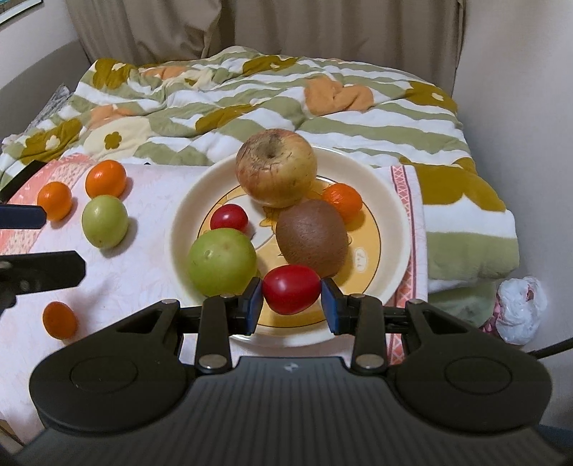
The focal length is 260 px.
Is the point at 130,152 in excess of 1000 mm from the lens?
No.
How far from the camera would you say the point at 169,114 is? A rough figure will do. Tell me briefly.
Around 752 mm.
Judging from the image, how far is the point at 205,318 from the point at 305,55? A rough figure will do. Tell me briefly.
Around 1383 mm.
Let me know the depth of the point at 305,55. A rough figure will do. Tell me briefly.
Maybe 1160 mm.
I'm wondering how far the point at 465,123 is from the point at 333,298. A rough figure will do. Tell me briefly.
Just about 1110 mm.
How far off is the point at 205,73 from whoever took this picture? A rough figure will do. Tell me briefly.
933 mm, roughly.
